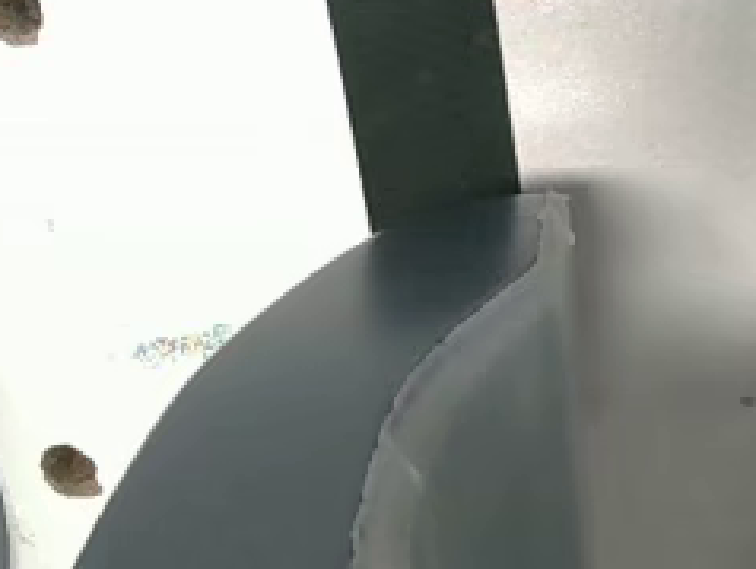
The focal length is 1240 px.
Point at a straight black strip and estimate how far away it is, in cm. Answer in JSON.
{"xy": [408, 36], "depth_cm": 14.8}
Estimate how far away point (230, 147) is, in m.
0.156
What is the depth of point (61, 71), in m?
0.155
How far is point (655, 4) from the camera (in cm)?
14.3
